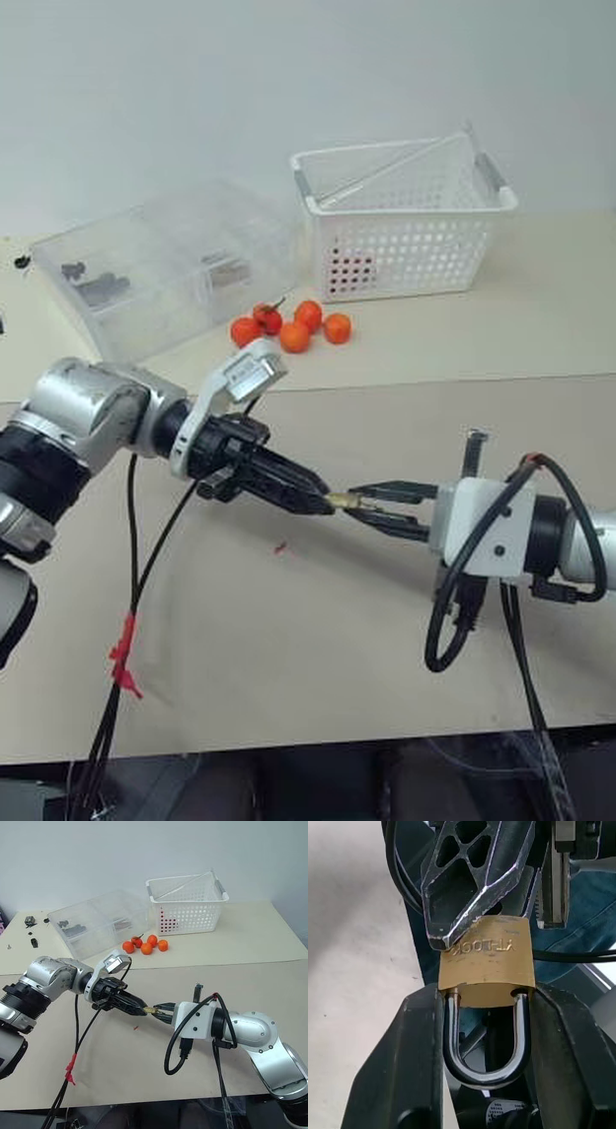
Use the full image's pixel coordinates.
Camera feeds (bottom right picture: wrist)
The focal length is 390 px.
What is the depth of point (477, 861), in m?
0.104
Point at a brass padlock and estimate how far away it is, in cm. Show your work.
Position in the image: (486, 963)
Edges: (440, 962), (532, 962)
Size in pixels = 532 - 440 = 92 px
Real size ≈ 2.3 cm
Depth = focal length * real size / size in pixels = 390 * 2.3 / 92 = 9.7 cm
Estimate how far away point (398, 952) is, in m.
0.316
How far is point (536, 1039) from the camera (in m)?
0.090
